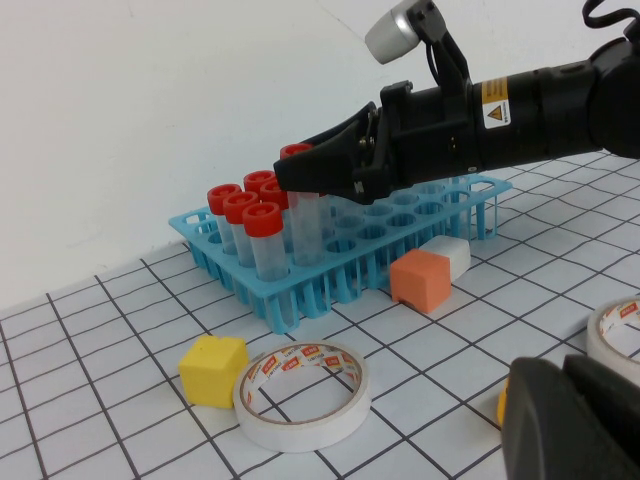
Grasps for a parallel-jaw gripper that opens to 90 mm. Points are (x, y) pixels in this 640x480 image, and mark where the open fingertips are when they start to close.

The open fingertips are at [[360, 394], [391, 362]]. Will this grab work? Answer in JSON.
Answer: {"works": false, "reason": "finger_hits_object"}

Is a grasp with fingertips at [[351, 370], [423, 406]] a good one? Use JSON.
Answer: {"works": false, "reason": "finger_hits_object"}

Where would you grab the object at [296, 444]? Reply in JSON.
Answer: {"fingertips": [[223, 449], [277, 406]]}

